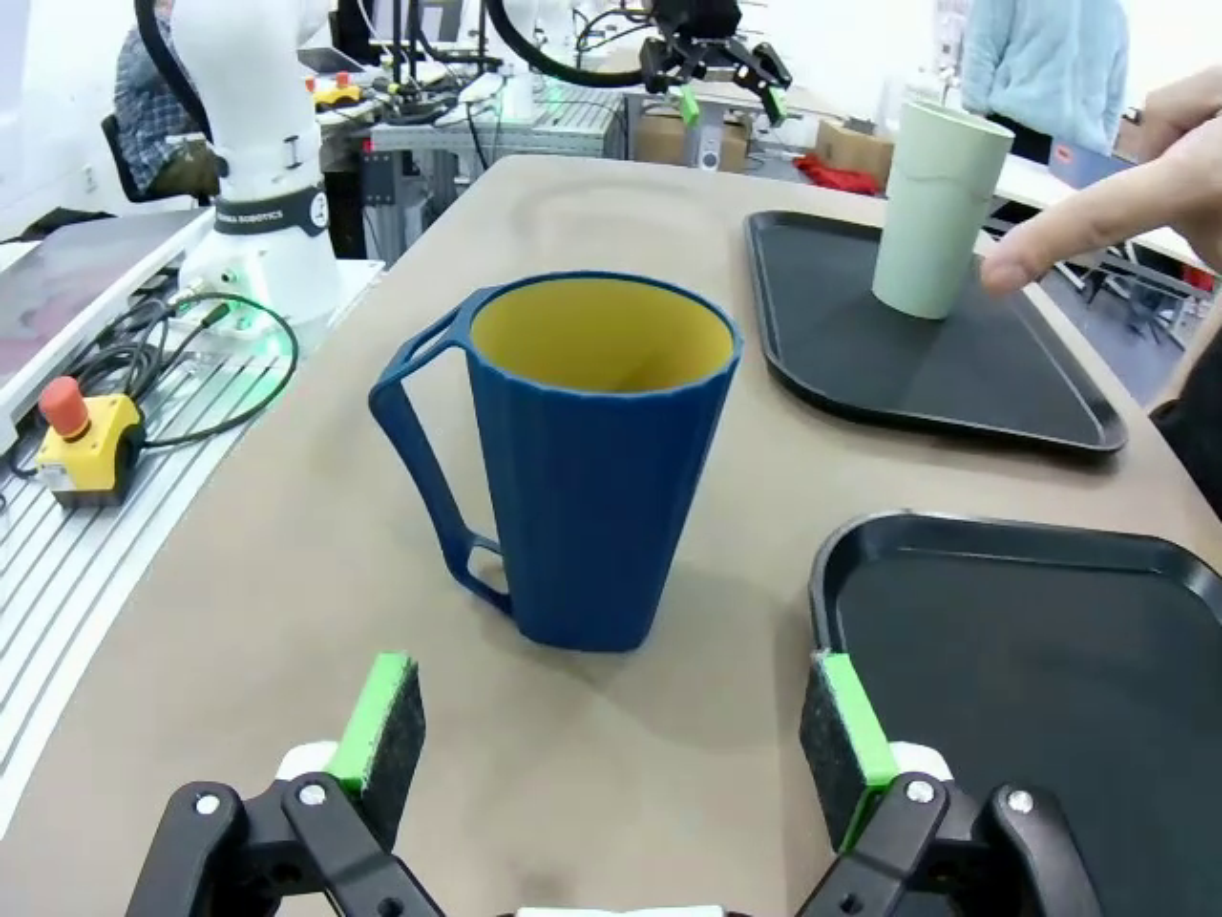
[request] Scanning the image right to left, which of the tall pale mint-green tumbler or the dark blue mug would the arm reach last?
[reply] The dark blue mug.
[request] With x growing to the right, is centre_x minus the tray seen at column 990, row 373's x less than zero?
[reply] Yes.
[request] If you removed whichever of the tall pale mint-green tumbler or the dark blue mug is further left in the image, which would remain?
[reply] The tall pale mint-green tumbler.
[request] In a camera coordinate system whose z axis points into the scene, would the dark blue mug sit at a lower z than the tall pale mint-green tumbler?
[reply] Yes.
[request] If only the left half of the picture were kept, would the part of the tray seen at column 990, row 373 be cropped out?
[reply] Yes.
[request] After mirroring the image top-to-bottom, which would appear higher, the dark blue mug or the tall pale mint-green tumbler?
[reply] The dark blue mug.
